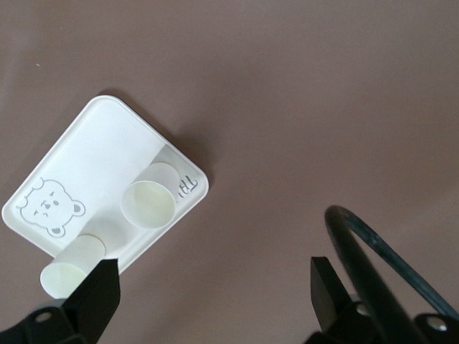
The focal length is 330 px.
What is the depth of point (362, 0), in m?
0.41
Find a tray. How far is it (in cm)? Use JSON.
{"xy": [101, 152], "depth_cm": 49.6}
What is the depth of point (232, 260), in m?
0.57
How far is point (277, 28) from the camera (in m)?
0.43
